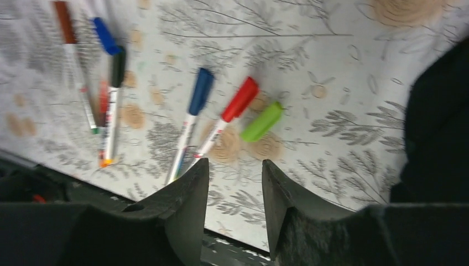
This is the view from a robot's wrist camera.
> Suppose the small blue cap at column 108, row 42 moved straight down the image without any sideways drift. Would it end up in the left half of the frame?
yes
> In this photo, which way should my eyes move to go from the small blue cap at column 108, row 42 to the lime-green pen cap at column 259, row 127, left or right?
right
